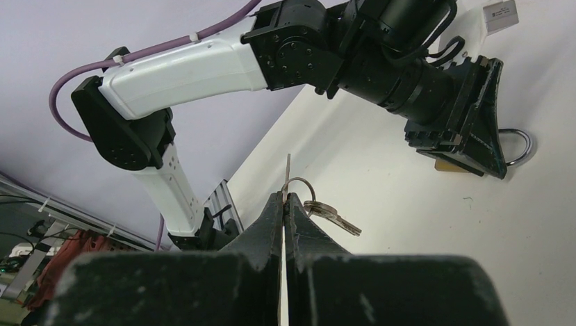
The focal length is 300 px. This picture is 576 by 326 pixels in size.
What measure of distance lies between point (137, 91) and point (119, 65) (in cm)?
4.2

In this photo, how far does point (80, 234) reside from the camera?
840 mm

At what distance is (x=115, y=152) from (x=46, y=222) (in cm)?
60.0

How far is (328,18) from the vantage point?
0.282 meters

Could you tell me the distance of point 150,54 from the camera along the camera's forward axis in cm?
32.2

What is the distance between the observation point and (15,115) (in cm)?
68.5

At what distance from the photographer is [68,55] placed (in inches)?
26.69

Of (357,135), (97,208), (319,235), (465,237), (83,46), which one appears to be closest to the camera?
(319,235)

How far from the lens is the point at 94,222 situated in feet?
2.669

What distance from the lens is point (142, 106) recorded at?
336 millimetres

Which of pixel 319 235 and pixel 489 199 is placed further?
pixel 489 199

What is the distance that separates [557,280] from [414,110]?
0.192m

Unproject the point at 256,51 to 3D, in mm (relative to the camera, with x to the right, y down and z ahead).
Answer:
(-29, -101, 272)

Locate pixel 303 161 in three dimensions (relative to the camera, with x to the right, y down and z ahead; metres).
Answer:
(0.034, -0.003, 0.659)

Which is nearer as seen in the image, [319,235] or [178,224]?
[319,235]

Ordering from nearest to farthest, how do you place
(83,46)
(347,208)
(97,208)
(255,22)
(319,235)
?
(319,235)
(255,22)
(347,208)
(83,46)
(97,208)

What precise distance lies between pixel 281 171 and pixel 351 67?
45.0cm

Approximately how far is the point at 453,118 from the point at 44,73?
825mm

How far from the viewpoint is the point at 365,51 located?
0.885 ft

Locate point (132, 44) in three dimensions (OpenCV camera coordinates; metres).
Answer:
(-0.373, -0.283, 0.715)

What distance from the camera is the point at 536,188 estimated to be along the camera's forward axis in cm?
30.7

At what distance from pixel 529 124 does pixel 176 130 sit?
0.760 metres

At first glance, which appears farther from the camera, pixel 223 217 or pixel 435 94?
pixel 223 217
